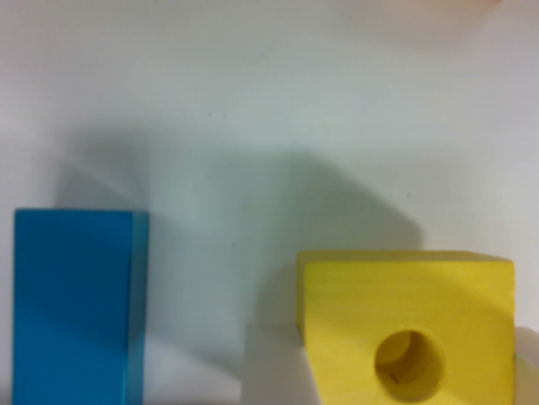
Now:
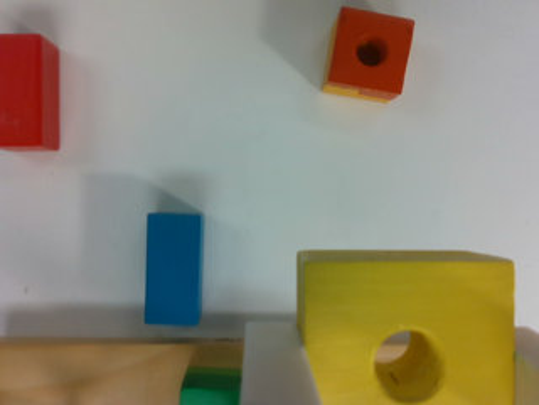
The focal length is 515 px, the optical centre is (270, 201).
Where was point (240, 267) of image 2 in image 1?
[221, 317]
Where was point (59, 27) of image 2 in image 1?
out of view
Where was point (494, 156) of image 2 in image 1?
out of view
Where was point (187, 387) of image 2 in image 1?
out of view
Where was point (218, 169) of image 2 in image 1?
[179, 126]
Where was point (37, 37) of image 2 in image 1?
out of view
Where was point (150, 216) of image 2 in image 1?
[23, 213]
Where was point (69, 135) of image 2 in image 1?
out of view
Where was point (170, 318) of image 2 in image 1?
out of view
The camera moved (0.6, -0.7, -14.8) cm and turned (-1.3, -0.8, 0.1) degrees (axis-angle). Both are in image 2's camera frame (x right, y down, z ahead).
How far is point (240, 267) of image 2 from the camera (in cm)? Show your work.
In image 1: (221, 317)
Lens distortion: small
Without the rotation = (221, 317) rotated by (1.3, 0.8, -0.1) degrees = (229, 305)
Shift in y = 305 − 267 = 38 px
Pixels from centre = 305 − 201 = 104 px
Depth = (focal length × move down − pixels from centre × move ahead) ÷ shift = (515 × (-0.7) − 104 × (-14.8)) ÷ 38 = (-360.5 − (-1539.2)) ÷ 38 = 1178.7 ÷ 38 = 31.0 cm
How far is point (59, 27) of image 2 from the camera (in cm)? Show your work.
In image 1: out of view, so can't triangulate
Depth by eye ≈ 30.2 cm
